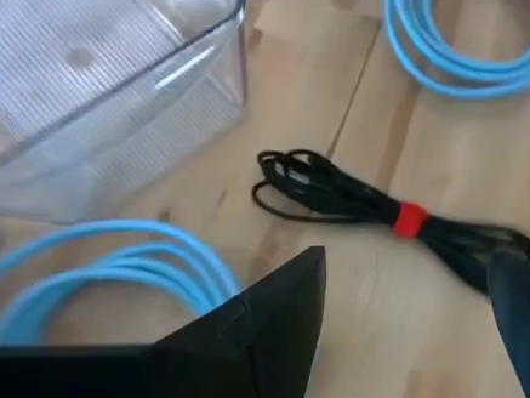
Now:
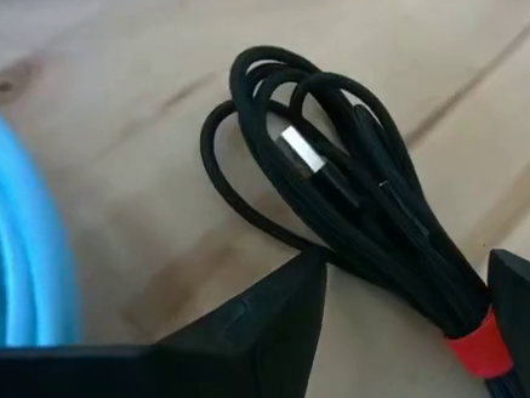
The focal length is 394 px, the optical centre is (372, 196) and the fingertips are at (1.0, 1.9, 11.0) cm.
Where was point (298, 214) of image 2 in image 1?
[304, 204]
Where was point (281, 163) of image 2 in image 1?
[293, 185]
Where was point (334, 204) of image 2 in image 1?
[319, 190]
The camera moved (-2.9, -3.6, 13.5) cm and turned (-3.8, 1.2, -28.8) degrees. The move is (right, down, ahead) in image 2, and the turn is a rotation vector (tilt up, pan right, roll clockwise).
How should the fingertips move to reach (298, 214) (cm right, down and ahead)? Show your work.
In image 1: (304, 204)
Lens distortion: small
With the camera's turn undone = (304, 204) rotated by (3.8, -1.2, 28.8) degrees = (307, 143)
Parallax in y = 143 - 214 = -71 px
Pixels from centre = 143 - 196 = -53 px
Depth = (focal length * move down - pixels from centre * move ahead) / parallax = (394 * (-3.6) - (-53) * 13.5) / (-71) = (-1418.4 - (-715.5)) / (-71) = -702.9 / (-71) = 9.9 cm
Right of the camera = (x - centre x) * depth / focal length = (298 - 372) * 9.9 / 394 = -1.9 cm
Down from the camera = (y - centre y) * depth / focal length = (214 - 196) * 9.9 / 394 = 0.5 cm
From the fingertips = (right, down, depth) - fingertips = (-1.9, 0.5, 9.9) - (1.0, 1.9, 11.0) = (-2.9, -1.4, -1.1) cm
Between the fingers? maybe
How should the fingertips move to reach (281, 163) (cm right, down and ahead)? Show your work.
In image 1: (293, 185)
Lens distortion: small
With the camera's turn undone = (293, 185) rotated by (3.8, -1.2, 28.8) degrees = (306, 121)
Parallax in y = 121 - 163 = -42 px
Pixels from centre = 121 - 196 = -75 px
Depth = (focal length * move down - pixels from centre * move ahead) / parallax = (394 * (-3.6) - (-75) * 13.5) / (-42) = (-1418.4 - (-1012.5)) / (-42) = -405.9 / (-42) = 9.7 cm
Right of the camera = (x - centre x) * depth / focal length = (281 - 372) * 9.7 / 394 = -2.2 cm
Down from the camera = (y - centre y) * depth / focal length = (163 - 196) * 9.7 / 394 = -0.8 cm
From the fingertips = (right, down, depth) - fingertips = (-2.2, -0.8, 9.7) - (1.0, 1.9, 11.0) = (-3.2, -2.7, -1.3) cm
Between the fingers? no
